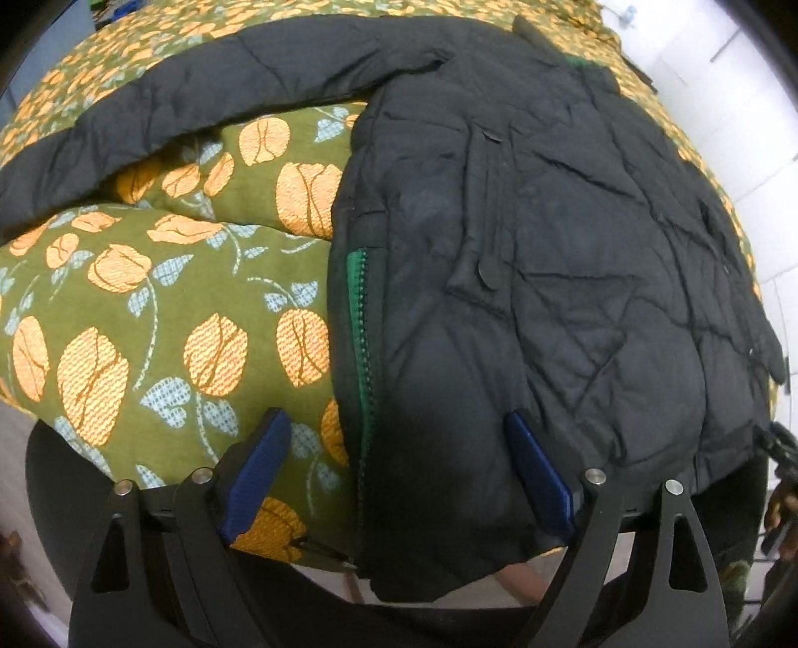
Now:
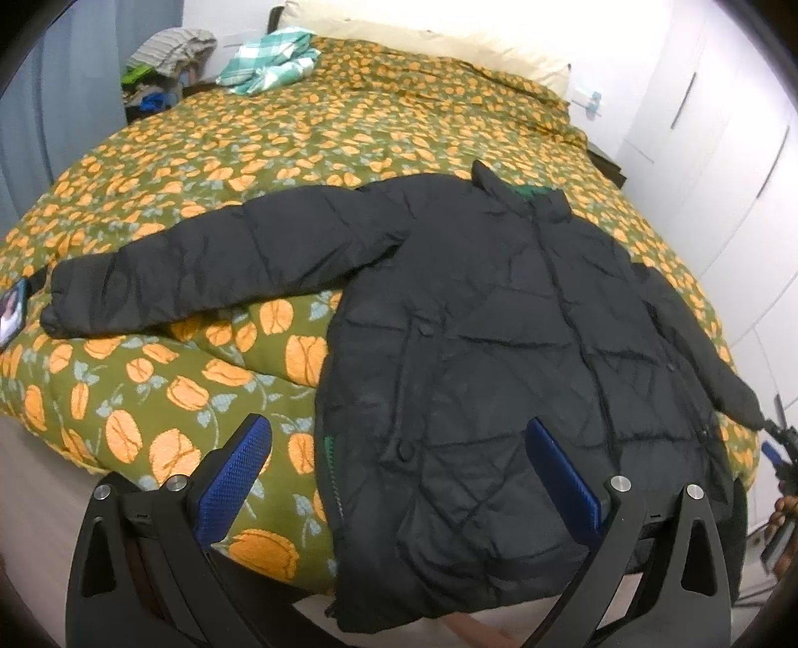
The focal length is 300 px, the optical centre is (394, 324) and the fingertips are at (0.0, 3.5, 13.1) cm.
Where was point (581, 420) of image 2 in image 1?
[670, 288]
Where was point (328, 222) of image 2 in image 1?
[354, 36]
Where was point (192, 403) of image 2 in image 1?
[123, 281]
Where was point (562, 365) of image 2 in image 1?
[642, 221]
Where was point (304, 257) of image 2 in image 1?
[329, 63]
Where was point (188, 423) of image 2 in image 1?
[112, 315]
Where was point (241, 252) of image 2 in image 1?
[238, 69]
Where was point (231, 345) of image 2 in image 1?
[196, 192]
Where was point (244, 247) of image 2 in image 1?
[241, 64]
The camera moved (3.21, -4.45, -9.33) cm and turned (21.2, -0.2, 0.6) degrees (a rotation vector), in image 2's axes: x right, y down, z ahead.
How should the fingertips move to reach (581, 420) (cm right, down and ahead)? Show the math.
In image 1: (670, 288)
Lens distortion: too large to triangulate
Depth ~ 23.2 cm
Right of the camera ~ 17.6 cm
Down from the camera ~ 9.0 cm
From the fingertips = (right, down, depth) - fingertips = (17.6, 9.0, 23.2) - (0.0, 3.5, 13.1) = (17.6, 5.5, 10.1) cm
If I closed now, would that point be between the fingertips? no
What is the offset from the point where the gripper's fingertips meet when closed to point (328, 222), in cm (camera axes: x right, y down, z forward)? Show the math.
In image 1: (354, 36)
Lens distortion: too large to triangulate
Depth ~ 32.5 cm
Right of the camera ~ -7.5 cm
Down from the camera ~ -11.8 cm
From the fingertips = (right, down, depth) - fingertips = (-7.5, -11.8, 32.5) - (0.0, 3.5, 13.1) = (-7.5, -15.3, 19.4) cm
If I closed now, would that point be between the fingertips? no
